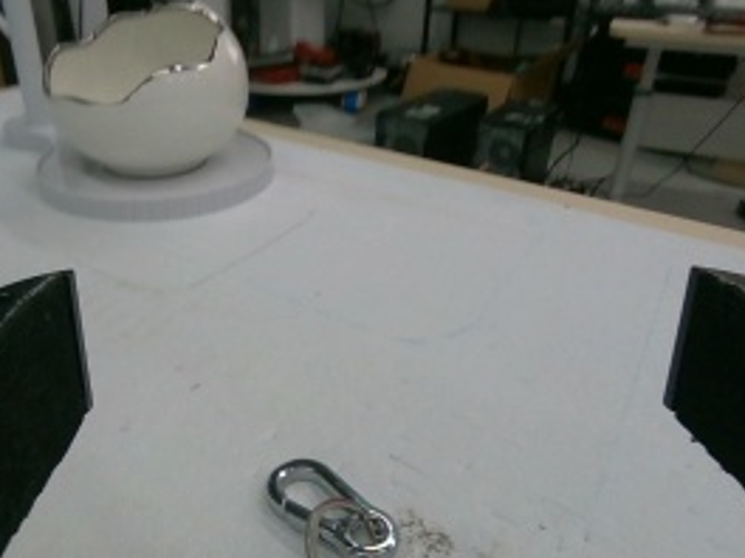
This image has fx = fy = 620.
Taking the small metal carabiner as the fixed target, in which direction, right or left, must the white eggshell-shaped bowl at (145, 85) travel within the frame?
right
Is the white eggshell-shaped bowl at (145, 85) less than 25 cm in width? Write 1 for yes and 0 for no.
1
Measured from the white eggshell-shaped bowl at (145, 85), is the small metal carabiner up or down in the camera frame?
down
